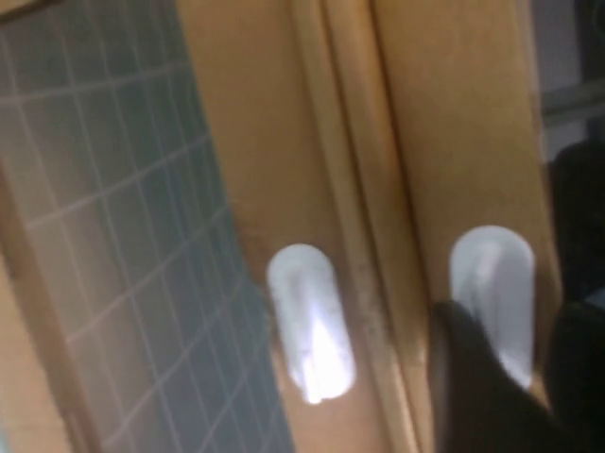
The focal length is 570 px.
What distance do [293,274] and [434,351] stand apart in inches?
1.38

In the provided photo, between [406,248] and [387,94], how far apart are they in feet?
0.105

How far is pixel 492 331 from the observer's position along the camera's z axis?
115 millimetres

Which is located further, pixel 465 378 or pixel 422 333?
pixel 422 333

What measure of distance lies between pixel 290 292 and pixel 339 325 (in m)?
0.014

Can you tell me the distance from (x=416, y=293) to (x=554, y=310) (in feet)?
0.088

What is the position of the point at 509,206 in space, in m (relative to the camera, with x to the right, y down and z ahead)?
(0.041, -0.005, 0.111)

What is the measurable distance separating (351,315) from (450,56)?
0.059m

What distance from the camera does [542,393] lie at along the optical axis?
11.9 centimetres

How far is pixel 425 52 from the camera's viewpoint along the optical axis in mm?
107

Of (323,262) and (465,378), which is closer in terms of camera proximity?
(465,378)

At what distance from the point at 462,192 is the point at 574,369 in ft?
0.129

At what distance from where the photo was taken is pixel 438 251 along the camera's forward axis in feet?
0.388

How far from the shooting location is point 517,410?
0.074 m

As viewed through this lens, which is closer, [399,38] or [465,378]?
[465,378]

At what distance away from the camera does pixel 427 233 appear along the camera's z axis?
0.387ft

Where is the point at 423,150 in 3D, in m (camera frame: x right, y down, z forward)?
(0.025, -0.016, 0.113)

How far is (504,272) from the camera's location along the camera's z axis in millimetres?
111

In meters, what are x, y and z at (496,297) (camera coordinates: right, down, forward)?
(0.039, 0.013, 0.112)

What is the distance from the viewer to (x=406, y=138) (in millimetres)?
113

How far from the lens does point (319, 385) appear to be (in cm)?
13.8
